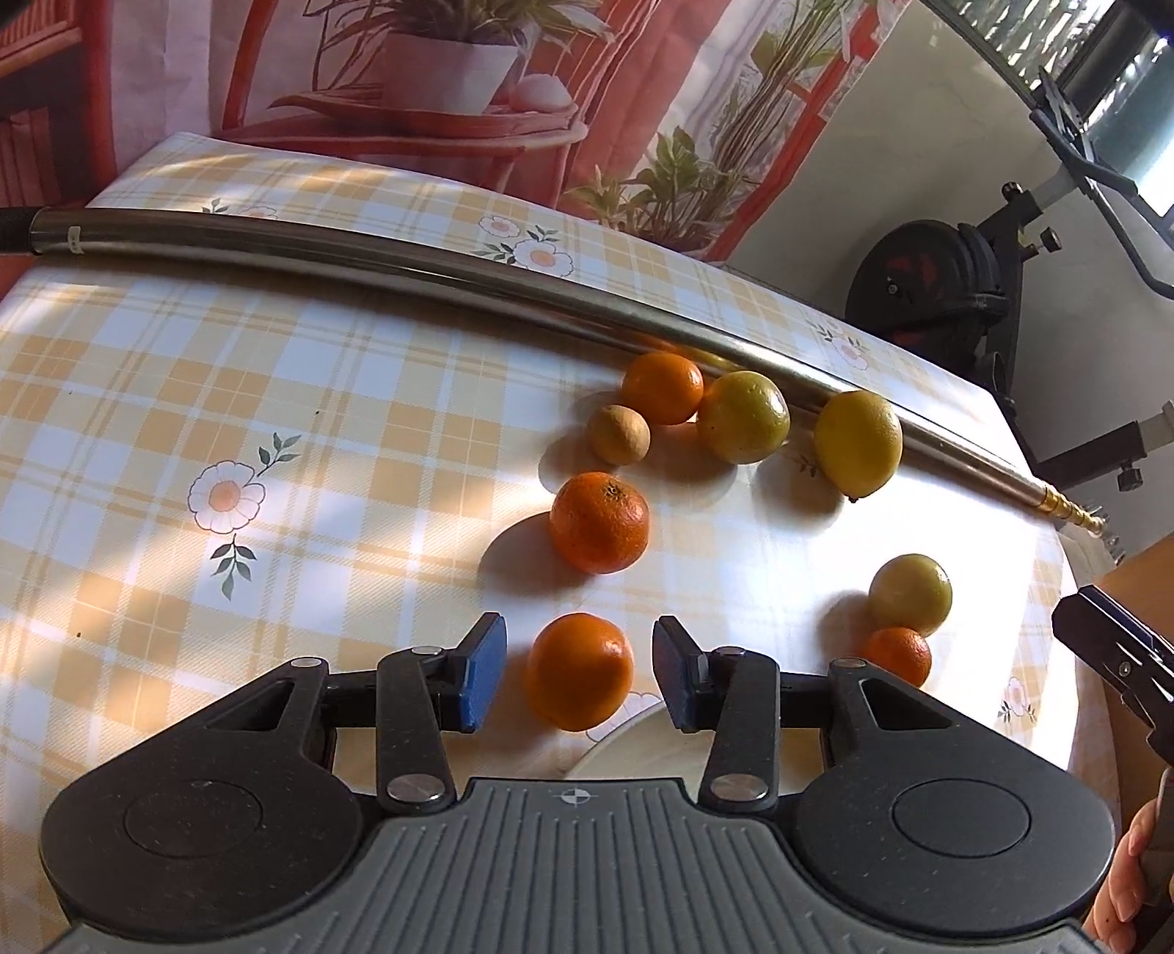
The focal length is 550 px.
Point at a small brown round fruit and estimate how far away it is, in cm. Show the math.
Location: (617, 432)
Opposite edges: (587, 435), (649, 435)
Apparent size = 649 - 587 = 62 px
Actual size ≈ 2.7 cm
Depth = focal length × actual size / apparent size = 550 × 2.7 / 62 = 24.0 cm
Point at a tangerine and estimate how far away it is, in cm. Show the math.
Location: (596, 511)
Opposite edges: (548, 522), (649, 522)
Apparent size = 649 - 548 = 101 px
Actual size ≈ 3.7 cm
Depth = focal length × actual size / apparent size = 550 × 3.7 / 101 = 20.1 cm
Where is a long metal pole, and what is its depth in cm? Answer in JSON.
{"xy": [577, 310], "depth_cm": 26.5}
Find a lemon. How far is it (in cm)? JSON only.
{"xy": [858, 428], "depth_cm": 27.3}
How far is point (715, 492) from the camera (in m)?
0.265
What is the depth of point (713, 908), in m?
0.041
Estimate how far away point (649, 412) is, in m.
0.261
